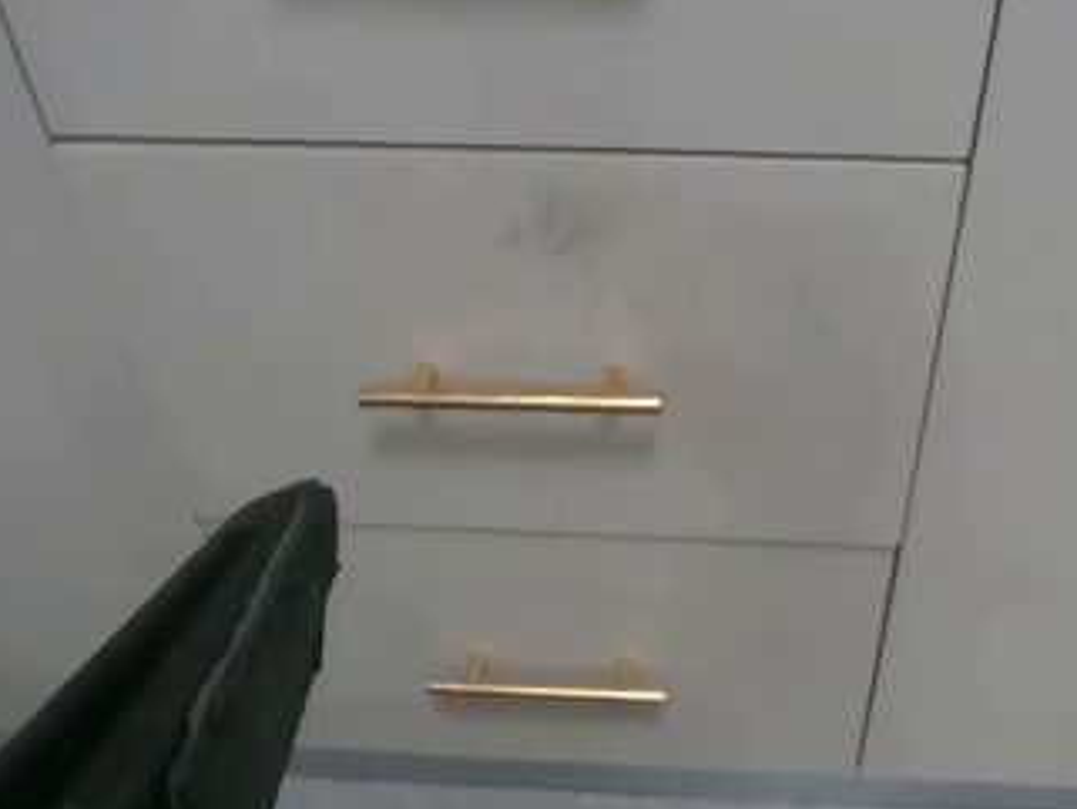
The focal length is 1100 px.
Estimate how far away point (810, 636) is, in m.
0.704
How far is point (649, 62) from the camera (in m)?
0.459
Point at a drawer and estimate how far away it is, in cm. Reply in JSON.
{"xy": [528, 38], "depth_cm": 45.4}
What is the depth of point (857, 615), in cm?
68.7
